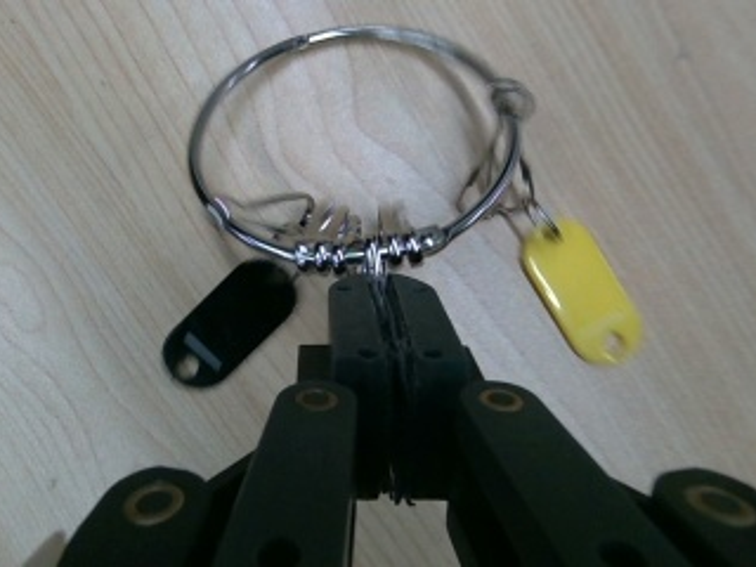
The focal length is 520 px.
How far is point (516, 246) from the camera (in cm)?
15.8
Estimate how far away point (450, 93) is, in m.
0.159
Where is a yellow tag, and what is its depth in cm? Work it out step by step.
Position in the image: (582, 289)
Edge pixels: (542, 227), (623, 360)
Size in pixels = sqrt((623 - 542)**2 + (360 - 227)**2) = 156 px
True size ~ 4.7 cm
Distance from the camera = focal length * true size / size in pixels = 520 * 4.7 / 156 = 15.7 cm
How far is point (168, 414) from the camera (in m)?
0.157
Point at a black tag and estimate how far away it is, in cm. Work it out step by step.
Position in the image: (227, 322)
Edge pixels: (175, 378), (284, 270)
Size in pixels = sqrt((284 - 175)**2 + (378 - 270)**2) = 153 px
True size ~ 4.7 cm
Distance from the camera = focal length * true size / size in pixels = 520 * 4.7 / 153 = 16.0 cm
